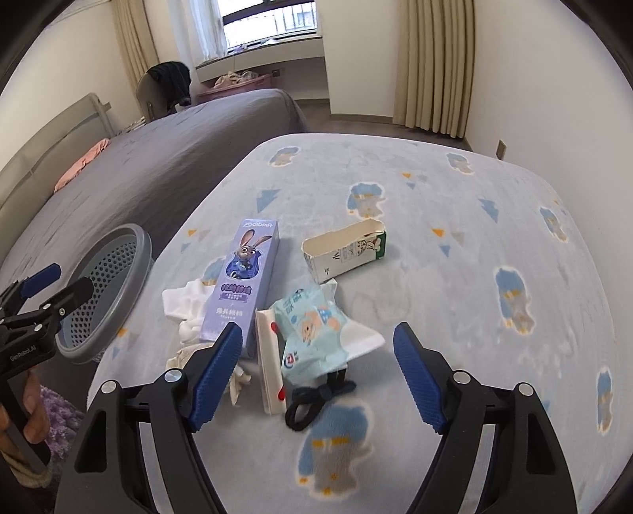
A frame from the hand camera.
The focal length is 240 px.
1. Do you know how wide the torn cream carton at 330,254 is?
approximately 0.042 m
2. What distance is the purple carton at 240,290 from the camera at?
approximately 0.214 m
